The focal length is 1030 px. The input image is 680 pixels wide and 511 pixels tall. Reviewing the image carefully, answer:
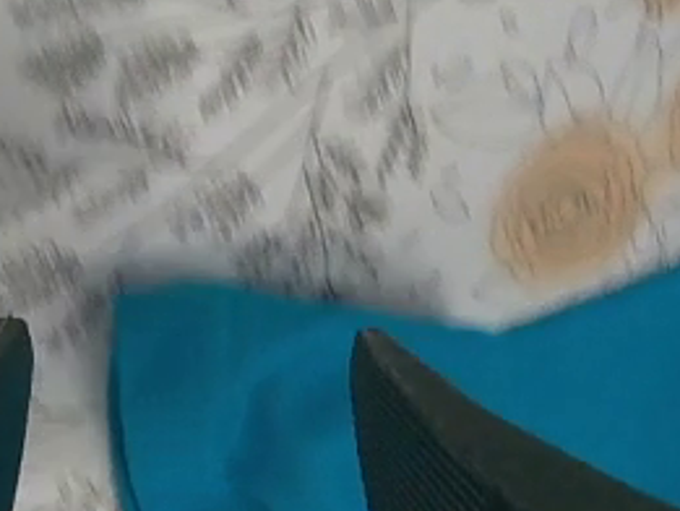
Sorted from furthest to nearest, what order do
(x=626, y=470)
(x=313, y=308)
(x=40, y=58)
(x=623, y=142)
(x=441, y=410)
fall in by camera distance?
1. (x=626, y=470)
2. (x=623, y=142)
3. (x=313, y=308)
4. (x=40, y=58)
5. (x=441, y=410)

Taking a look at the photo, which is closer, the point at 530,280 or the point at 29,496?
the point at 29,496

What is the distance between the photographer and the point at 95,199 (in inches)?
7.33

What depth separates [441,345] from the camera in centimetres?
23.4

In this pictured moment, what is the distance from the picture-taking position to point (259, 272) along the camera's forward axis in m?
0.208

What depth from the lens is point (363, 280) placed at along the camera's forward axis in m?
0.220

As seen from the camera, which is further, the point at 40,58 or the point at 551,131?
the point at 551,131

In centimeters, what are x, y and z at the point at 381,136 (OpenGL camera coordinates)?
(0.8, 2.4, -20.6)

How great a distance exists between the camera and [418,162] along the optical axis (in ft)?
0.698

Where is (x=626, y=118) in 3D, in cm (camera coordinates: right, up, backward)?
(6.1, 3.0, -23.0)

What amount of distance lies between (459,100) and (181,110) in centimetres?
5.9

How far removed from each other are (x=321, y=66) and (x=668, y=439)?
0.488ft

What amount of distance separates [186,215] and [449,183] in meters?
0.057

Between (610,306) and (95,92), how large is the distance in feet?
0.446

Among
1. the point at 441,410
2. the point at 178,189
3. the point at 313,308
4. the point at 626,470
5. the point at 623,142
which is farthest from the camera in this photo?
the point at 626,470

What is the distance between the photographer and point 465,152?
216mm

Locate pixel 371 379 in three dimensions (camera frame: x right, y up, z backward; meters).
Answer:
(0.004, -0.015, -0.130)

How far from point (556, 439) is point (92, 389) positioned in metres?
0.120

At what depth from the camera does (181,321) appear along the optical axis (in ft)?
0.655

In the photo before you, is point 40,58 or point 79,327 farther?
point 79,327

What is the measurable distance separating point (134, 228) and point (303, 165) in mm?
36

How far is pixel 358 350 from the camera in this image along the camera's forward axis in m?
0.139

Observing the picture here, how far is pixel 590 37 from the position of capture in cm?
21.7
